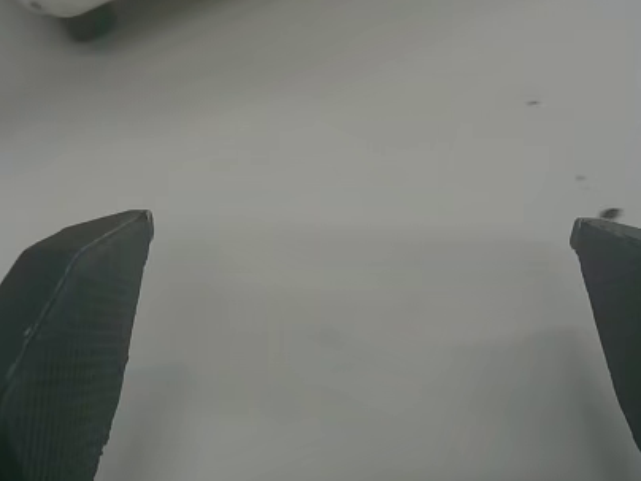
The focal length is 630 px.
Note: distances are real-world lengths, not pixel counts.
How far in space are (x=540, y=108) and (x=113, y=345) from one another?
0.384 ft

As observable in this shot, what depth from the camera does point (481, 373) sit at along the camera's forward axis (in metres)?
0.107

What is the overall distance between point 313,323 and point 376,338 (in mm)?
12

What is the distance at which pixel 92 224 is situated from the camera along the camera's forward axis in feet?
0.297

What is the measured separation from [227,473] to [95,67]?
0.129 meters

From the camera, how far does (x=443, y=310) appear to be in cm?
11.6

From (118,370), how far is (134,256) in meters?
0.017

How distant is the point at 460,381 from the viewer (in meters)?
0.107

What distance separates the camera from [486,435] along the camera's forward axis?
10.1cm

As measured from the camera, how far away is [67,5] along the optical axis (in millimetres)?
160

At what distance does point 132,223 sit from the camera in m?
0.093

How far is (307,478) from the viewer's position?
10.1 cm

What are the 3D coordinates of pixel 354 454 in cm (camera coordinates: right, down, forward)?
(0.5, 3.4, 10.3)

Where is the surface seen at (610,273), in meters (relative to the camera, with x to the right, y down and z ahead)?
(0.042, 0.005, 0.090)

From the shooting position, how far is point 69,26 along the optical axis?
0.184m

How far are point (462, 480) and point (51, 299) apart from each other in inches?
2.60

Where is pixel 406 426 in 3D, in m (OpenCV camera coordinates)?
(0.014, 0.030, 0.105)
